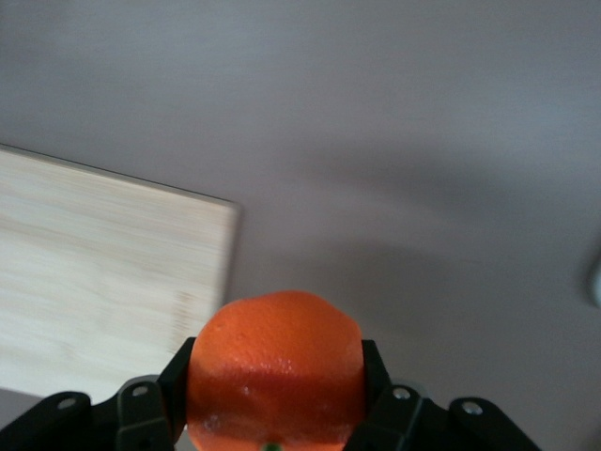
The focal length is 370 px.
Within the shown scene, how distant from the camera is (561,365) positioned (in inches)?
13.26

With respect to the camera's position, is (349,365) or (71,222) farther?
(71,222)

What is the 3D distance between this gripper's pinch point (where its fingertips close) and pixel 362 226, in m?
0.161

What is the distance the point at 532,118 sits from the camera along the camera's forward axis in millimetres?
269

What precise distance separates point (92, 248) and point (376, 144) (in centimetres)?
24.5

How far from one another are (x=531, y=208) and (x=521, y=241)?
29 mm

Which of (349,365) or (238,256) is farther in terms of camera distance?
(238,256)

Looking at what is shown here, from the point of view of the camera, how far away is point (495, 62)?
0.258m

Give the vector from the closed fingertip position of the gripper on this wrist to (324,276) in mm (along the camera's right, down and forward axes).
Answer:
(28, -21, 151)

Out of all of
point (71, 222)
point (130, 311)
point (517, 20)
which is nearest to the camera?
point (517, 20)

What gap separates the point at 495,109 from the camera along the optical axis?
10.54 inches

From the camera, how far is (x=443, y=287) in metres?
0.315

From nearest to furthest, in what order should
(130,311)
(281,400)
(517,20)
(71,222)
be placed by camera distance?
(281,400) < (517,20) < (71,222) < (130,311)

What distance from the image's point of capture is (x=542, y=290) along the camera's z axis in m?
0.313

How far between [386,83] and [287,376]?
0.733 ft

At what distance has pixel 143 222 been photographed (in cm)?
29.0

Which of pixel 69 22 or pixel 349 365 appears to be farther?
pixel 69 22

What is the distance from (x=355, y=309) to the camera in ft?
1.066

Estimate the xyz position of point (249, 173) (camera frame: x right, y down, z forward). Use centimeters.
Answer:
(-4.3, -4.4, 28.9)

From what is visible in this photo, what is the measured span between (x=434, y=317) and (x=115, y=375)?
30.2 centimetres

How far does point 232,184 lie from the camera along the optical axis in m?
0.292

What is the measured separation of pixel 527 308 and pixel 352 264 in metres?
0.161

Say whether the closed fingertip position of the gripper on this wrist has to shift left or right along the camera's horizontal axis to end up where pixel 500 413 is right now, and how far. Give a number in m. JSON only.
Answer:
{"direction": "right", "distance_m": 0.066}

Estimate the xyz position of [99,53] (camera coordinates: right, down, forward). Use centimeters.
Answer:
(-15.0, -12.9, 26.4)

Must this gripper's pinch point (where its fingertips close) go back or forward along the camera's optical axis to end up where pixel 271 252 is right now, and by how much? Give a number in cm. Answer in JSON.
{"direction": "forward", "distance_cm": 14.5}

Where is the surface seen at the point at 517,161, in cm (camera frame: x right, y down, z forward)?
(16.6, -5.3, 27.9)

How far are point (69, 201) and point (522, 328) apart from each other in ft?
1.319
